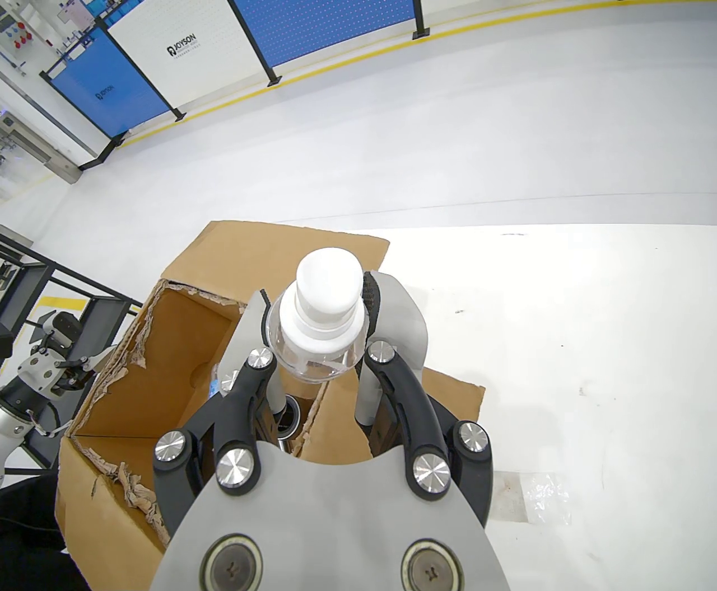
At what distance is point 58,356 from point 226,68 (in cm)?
332.2

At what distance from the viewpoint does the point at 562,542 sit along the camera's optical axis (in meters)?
0.242

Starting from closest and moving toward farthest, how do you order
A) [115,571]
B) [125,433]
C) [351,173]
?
[115,571] → [125,433] → [351,173]

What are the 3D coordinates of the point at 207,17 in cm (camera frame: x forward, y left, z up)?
(219.6, 124.1, 245.8)

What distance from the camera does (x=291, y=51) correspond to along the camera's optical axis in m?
2.372

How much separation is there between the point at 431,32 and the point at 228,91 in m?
2.117

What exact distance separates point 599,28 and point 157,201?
348.1 centimetres

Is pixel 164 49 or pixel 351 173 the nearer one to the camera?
pixel 351 173

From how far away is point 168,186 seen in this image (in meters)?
2.315

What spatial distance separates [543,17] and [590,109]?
3.766ft

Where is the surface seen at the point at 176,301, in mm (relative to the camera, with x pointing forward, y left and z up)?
(392, 250, -16)

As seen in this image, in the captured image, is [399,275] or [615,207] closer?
[399,275]

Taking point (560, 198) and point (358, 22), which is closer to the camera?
point (560, 198)

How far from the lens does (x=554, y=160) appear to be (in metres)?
1.163

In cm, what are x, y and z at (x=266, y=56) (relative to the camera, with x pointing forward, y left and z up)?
(244.3, 76.8, 224.4)

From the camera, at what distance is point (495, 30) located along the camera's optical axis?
1759mm

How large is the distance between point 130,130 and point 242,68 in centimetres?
197.2

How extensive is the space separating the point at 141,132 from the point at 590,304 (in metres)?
4.674

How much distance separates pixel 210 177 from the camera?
83.94 inches

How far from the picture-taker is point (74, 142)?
3.076m

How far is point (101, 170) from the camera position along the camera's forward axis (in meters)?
3.193

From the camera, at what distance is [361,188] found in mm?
1499

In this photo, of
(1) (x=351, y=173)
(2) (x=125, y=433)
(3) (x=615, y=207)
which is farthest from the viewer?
(1) (x=351, y=173)
